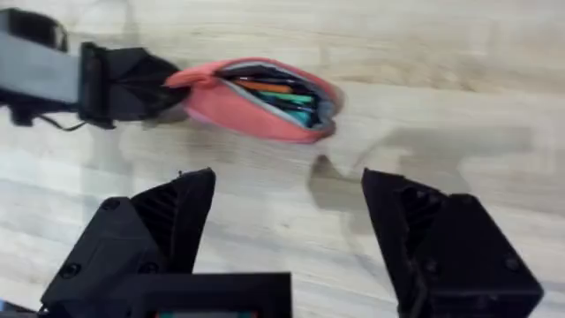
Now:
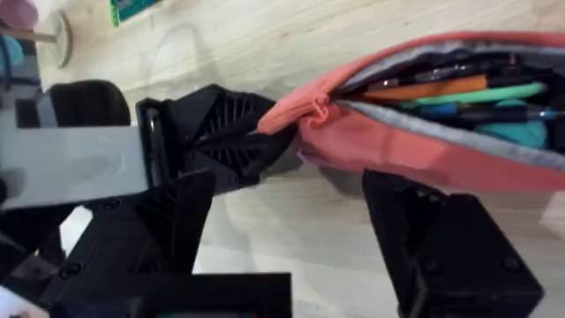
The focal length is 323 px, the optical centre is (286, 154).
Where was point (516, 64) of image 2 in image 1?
[302, 85]
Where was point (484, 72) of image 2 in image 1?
[288, 85]
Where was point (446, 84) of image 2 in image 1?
[271, 86]
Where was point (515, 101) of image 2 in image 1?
[299, 102]
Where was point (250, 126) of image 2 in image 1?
[160, 80]
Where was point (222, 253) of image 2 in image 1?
[107, 177]
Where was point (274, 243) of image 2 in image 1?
[154, 171]
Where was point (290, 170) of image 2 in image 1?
[177, 122]
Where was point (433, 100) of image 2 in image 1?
[266, 92]
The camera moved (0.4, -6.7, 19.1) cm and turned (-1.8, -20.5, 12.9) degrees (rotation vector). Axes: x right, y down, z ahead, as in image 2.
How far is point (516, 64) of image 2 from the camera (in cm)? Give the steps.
In image 1: (302, 85)
Lens distortion: small
Without the rotation = (302, 85) rotated by (1.8, 20.5, -12.9) degrees = (406, 53)
Shift in x = 406 - 516 = -110 px
Pixels from centre = 406 - 286 = 120 px
Depth = (focal length * move right - pixels from centre * move ahead) / shift = (323 * 0.4 - 120 * 19.1) / (-110) = (129.2 - 2292) / (-110) = -2162.8 / (-110) = 19.7 cm
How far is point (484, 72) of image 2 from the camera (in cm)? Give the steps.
In image 1: (288, 85)
Lens distortion: small
Without the rotation = (288, 85) rotated by (1.8, 20.5, -12.9) degrees = (390, 58)
Shift in x = 390 - 484 = -94 px
Pixels from centre = 390 - 286 = 104 px
Depth = (focal length * move right - pixels from centre * move ahead) / shift = (323 * 0.4 - 104 * 19.1) / (-94) = (129.2 - 1986.4) / (-94) = -1857.2 / (-94) = 19.8 cm
